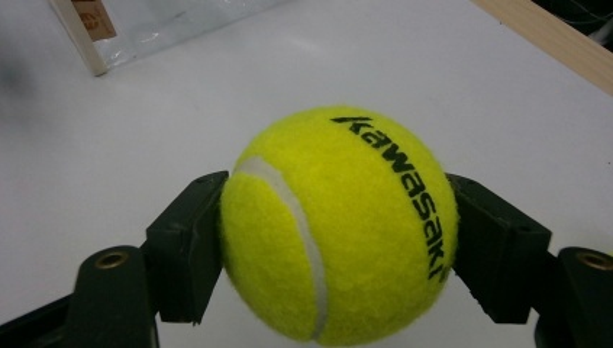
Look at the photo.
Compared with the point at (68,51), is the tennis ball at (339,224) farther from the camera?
no
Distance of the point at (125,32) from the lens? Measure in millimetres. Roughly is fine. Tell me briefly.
280 mm from the camera.
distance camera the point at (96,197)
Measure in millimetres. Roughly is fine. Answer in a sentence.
The point at (96,197) sits about 205 mm away.
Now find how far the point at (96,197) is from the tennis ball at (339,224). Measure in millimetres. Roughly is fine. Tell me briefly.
210 mm
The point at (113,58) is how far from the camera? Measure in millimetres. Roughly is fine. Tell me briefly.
About 265 mm from the camera.
